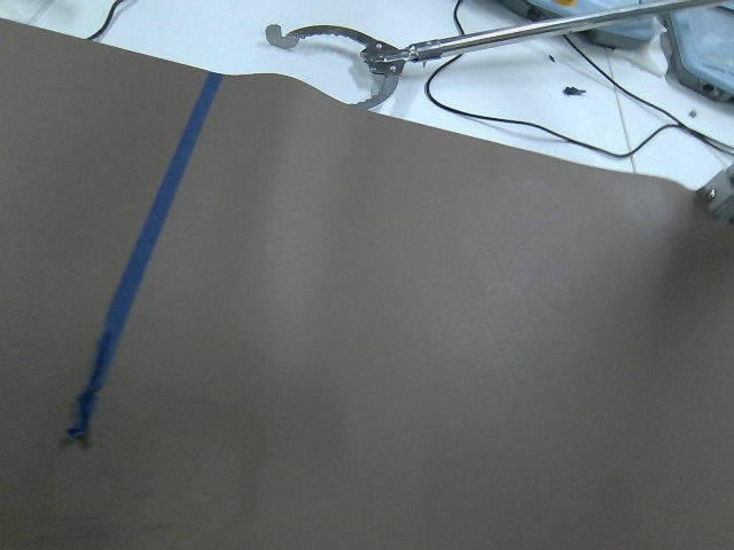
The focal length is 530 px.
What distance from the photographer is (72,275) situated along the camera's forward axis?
0.269 meters

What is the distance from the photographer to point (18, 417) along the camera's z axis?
229 mm

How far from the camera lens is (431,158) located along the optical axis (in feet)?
1.206

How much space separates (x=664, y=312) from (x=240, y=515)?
10.99 inches

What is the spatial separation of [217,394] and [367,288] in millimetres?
100

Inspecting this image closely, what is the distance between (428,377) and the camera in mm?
281

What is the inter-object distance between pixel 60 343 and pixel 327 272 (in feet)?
0.448

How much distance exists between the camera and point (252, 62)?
53.9 cm

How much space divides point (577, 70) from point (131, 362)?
2.054 feet

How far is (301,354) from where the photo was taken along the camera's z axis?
0.272 meters

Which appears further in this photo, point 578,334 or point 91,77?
point 91,77

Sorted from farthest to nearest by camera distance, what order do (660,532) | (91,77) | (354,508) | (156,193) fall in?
(91,77) > (156,193) > (660,532) > (354,508)

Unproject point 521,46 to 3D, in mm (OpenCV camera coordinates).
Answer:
(190, -288, 661)

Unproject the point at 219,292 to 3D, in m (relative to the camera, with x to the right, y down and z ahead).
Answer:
(-0.078, 0.008, 0.281)

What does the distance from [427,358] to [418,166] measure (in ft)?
0.459

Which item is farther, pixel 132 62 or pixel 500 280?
pixel 132 62

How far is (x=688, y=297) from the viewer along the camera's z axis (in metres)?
0.350

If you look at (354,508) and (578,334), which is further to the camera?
(578,334)

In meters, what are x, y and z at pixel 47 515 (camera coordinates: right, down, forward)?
(-0.128, 0.095, 0.213)

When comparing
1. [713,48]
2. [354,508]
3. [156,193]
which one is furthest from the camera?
[713,48]

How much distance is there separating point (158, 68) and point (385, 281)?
21.5 cm

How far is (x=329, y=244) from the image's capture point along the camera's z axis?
1.025ft

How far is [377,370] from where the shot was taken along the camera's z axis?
0.907ft
